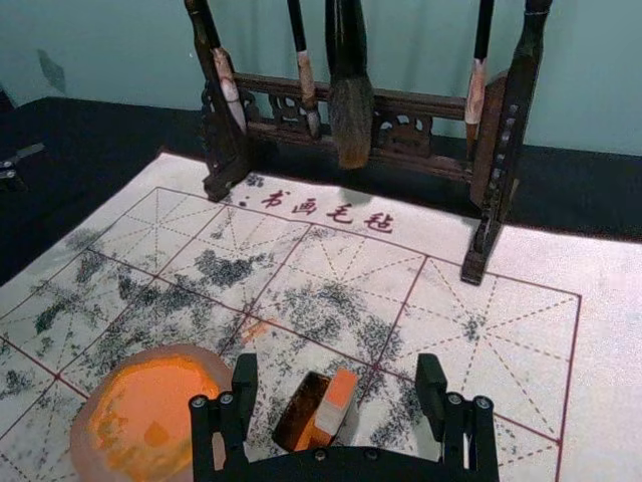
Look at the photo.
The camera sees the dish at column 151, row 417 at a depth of 226 mm.
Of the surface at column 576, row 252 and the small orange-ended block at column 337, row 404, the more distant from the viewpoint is the surface at column 576, row 252.
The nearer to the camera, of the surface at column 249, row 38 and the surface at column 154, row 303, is the surface at column 154, row 303.
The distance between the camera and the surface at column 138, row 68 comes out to 554 mm.
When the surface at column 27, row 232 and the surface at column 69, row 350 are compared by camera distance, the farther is the surface at column 27, row 232.
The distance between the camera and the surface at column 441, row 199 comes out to 335 mm.
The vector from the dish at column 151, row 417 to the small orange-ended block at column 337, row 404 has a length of 130 mm.
